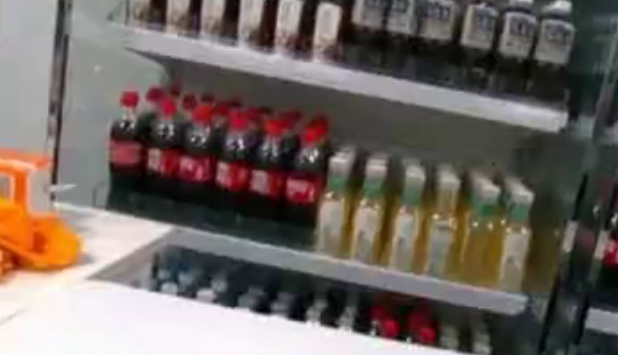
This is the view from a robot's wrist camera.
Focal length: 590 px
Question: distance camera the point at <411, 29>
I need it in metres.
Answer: about 1.142 metres

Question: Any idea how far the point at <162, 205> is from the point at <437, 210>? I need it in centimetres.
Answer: about 54.5 centimetres

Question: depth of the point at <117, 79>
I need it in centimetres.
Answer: about 155.7 centimetres

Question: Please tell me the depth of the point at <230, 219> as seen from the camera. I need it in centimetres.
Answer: about 119.3 centimetres

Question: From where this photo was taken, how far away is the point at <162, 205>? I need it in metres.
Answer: about 1.203 metres

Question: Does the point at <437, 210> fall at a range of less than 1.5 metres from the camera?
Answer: yes

